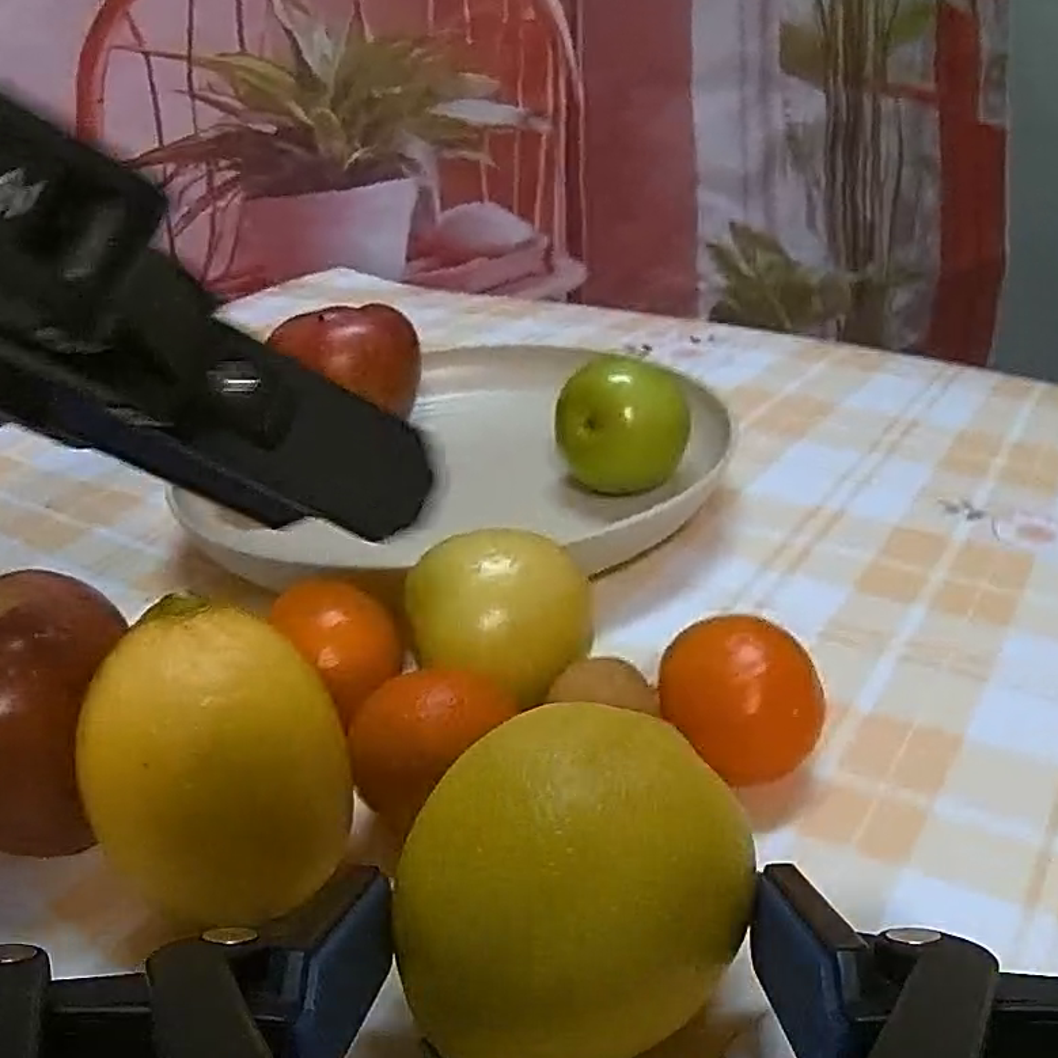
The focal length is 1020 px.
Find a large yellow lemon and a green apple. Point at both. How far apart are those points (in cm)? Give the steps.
Large yellow lemon: pixel (577, 871), depth ≈ 12.1 cm
Green apple: pixel (622, 417), depth ≈ 31.9 cm
Difference in the image plane ≈ 10.3 cm
Depth difference = 31.9 - 12.1 = 19.8 cm
Distance = √(difference in the image plane² + depth difference²) = √(10.3² + 19.8²) = 22.3 cm
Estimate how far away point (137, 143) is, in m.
0.641
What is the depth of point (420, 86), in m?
0.703
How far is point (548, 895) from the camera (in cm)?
12.1
